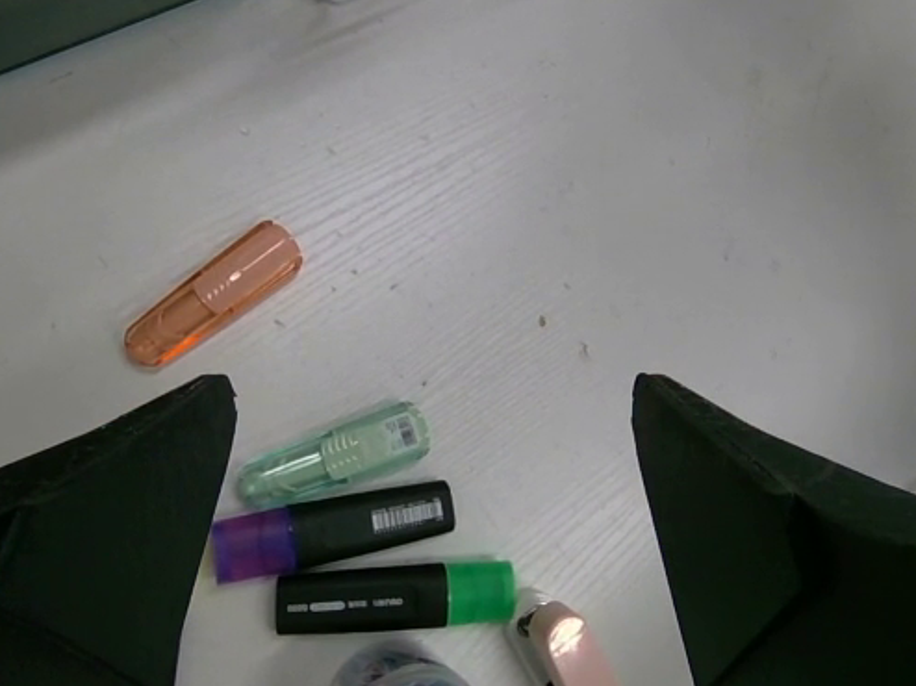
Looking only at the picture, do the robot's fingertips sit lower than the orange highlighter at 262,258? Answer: yes
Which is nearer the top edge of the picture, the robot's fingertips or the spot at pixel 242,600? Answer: the robot's fingertips
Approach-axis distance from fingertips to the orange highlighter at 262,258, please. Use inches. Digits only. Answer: 5.5
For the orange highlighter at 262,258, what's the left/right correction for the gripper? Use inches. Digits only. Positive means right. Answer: -3.1
